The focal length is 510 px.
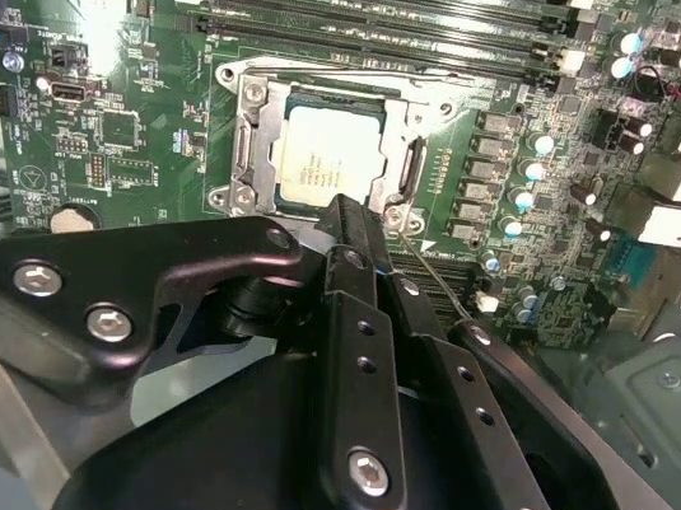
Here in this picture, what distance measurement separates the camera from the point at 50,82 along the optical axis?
0.20 meters

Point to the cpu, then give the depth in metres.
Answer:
[331, 154], 0.221 metres

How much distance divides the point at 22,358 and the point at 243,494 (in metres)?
0.03

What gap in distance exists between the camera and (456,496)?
0.07 meters

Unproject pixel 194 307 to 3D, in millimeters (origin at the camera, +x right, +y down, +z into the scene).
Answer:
(-28, 10, 95)

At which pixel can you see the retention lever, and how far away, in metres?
(444,282), 0.261 metres

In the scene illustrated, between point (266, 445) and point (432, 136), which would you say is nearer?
point (266, 445)

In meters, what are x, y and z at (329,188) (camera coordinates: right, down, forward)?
(-0.005, -0.030, 0.229)

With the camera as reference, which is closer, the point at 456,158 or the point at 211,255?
the point at 211,255

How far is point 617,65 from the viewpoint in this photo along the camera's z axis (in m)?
0.21

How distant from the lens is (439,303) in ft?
0.88

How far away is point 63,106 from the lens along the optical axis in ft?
0.69

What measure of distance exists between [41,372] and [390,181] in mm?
183

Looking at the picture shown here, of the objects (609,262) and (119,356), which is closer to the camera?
(119,356)

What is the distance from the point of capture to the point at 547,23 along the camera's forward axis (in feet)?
0.67

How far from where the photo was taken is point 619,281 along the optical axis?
26.7cm

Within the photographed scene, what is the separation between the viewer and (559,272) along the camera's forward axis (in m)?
0.27

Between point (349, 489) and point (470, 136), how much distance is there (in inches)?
7.76
